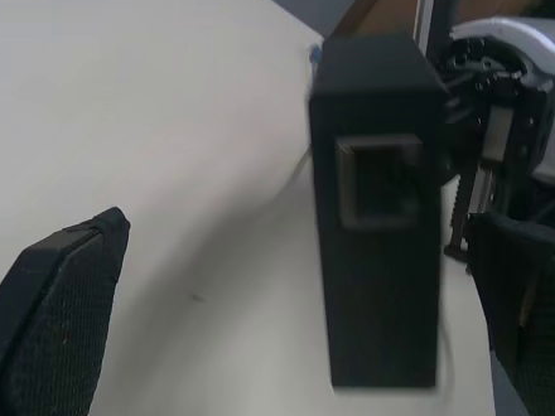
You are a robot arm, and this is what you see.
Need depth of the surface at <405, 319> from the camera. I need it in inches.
The surface at <405, 319> sits about 3.7 inches away.

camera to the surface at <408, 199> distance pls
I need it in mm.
Roughly 86 millimeters from the viewpoint.

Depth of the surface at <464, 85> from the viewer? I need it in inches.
It's roughly 6.6 inches from the lens.

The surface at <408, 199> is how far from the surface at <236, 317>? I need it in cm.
It's about 14.6 centimeters.

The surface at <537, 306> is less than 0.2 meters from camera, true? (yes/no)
Yes

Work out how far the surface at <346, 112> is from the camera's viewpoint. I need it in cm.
Somewhere near 8.3 centimeters.

